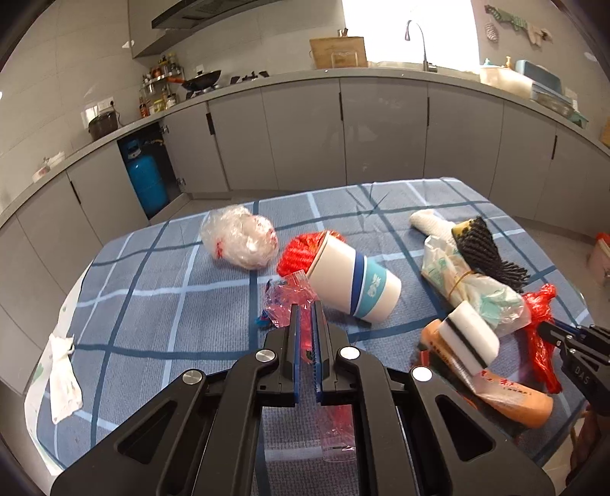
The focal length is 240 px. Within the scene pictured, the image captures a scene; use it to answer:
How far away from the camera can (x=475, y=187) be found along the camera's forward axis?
1.010 metres

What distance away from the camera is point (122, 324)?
253 millimetres

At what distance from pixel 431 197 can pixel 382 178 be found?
0.858 meters

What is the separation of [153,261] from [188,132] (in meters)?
1.386

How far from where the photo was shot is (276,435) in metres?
0.154

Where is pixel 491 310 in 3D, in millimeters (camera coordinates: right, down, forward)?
(184, 58, 168)

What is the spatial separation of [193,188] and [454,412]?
1.929m

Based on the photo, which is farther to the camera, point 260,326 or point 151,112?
point 151,112

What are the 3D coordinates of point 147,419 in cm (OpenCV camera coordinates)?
(-4.1, 4.5, 4.0)

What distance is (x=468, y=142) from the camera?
87.5 centimetres

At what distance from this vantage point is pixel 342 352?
7.5 centimetres

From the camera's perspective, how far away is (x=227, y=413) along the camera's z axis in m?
0.046

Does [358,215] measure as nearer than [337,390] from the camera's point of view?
No

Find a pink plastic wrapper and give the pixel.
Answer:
[287, 301]

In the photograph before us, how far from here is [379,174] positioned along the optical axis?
1185 millimetres

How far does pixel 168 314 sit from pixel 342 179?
3.923 ft

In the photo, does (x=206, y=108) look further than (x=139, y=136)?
No

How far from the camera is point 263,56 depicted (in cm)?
133.2
